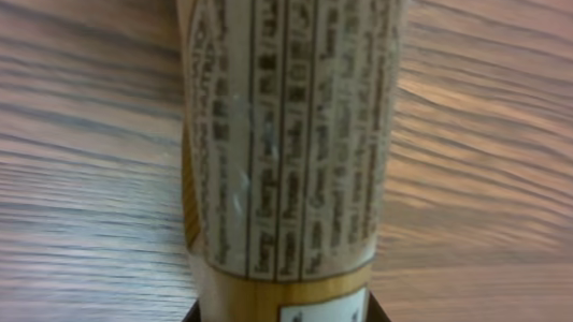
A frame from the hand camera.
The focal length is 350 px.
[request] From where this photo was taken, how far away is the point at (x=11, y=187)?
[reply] The camera sees the point at (x=11, y=187) at a depth of 11.7 cm.
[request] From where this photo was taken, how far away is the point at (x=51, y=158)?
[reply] The camera sees the point at (x=51, y=158) at a depth of 11.7 cm.
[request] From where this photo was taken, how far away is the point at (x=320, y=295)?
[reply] The camera sees the point at (x=320, y=295) at a depth of 5.9 cm.
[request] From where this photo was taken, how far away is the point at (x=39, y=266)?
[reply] The camera sees the point at (x=39, y=266) at a depth of 13.0 cm.
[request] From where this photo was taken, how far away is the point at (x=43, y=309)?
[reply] The camera sees the point at (x=43, y=309) at a depth of 13.6 cm.
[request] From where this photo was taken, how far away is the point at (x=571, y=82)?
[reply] The camera sees the point at (x=571, y=82) at a depth of 16.4 cm.
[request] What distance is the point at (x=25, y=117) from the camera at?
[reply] The distance from the camera to the point at (x=25, y=117) comes out to 11.1 cm.
